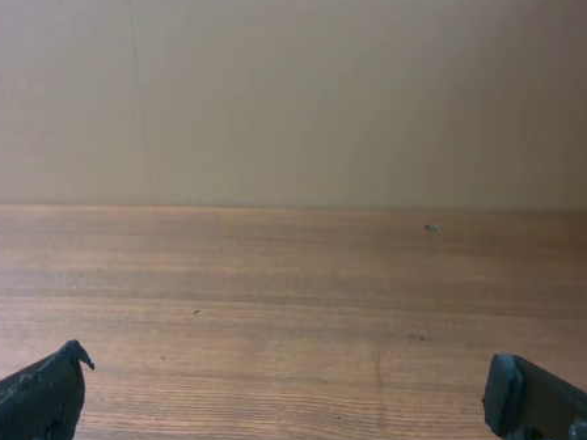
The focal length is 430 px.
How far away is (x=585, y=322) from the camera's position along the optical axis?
40.1 cm

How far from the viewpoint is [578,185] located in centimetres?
61.7

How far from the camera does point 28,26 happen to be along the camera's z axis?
1.776 feet

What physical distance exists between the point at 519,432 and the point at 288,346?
0.976 ft

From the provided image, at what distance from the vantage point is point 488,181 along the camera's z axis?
619 mm

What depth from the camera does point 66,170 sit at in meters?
0.624

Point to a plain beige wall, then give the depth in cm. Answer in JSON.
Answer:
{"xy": [296, 89], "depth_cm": 56.9}

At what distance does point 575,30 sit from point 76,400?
65.5cm

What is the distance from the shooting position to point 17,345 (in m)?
0.368

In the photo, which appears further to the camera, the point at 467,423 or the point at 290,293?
the point at 290,293

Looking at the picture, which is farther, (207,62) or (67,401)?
(207,62)

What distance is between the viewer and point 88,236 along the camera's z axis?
55.0 cm

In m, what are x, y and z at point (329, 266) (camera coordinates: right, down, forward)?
(0.041, 0.053, 0.488)

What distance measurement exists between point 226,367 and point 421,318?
0.188m

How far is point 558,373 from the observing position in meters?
0.343

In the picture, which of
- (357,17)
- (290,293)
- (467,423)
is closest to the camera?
(467,423)

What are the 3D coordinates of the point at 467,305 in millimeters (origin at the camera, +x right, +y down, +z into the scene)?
(173, 86, 423)
